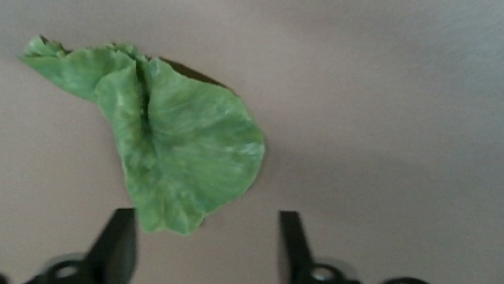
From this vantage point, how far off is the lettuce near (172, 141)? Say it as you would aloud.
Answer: Two hundred fifty-eight millimetres.
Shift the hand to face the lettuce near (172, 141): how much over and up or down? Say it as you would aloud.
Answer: Left by twenty-six millimetres and up by seventeen millimetres.
